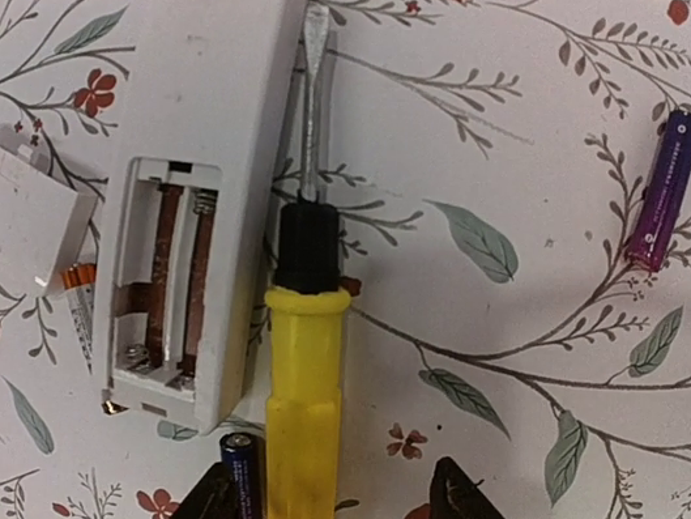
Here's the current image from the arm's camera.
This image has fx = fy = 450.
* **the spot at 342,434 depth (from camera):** 0.112 m
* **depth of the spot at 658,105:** 0.098 m
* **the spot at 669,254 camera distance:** 0.101 m
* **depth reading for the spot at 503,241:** 0.105 m
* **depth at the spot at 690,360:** 0.102 m
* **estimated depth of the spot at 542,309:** 0.105 m
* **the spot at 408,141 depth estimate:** 0.105 m
